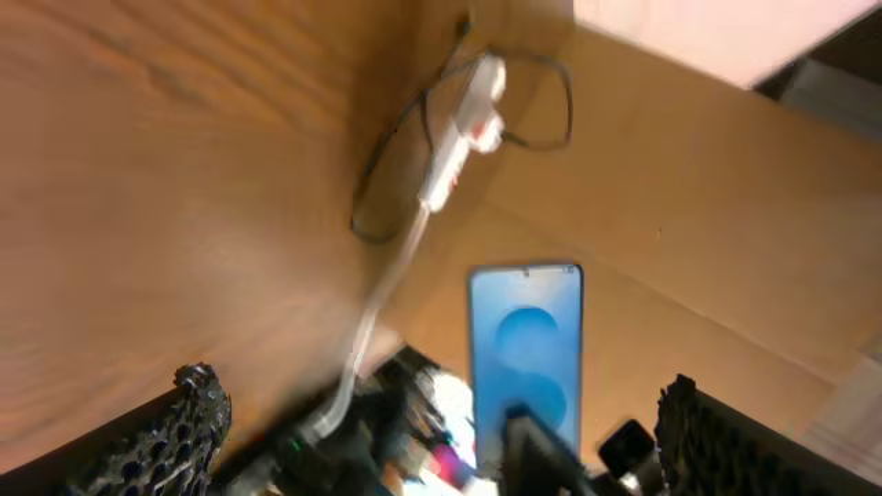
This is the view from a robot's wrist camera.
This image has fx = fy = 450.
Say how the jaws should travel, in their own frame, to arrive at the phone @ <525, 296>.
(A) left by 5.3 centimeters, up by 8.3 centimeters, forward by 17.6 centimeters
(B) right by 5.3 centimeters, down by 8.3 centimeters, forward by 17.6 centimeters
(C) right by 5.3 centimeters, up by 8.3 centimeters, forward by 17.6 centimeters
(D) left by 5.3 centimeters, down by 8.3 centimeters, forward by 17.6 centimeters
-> (B)
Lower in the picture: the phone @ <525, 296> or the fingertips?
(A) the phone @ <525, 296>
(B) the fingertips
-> (B)
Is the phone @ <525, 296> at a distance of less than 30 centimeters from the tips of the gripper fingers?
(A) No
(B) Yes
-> (B)
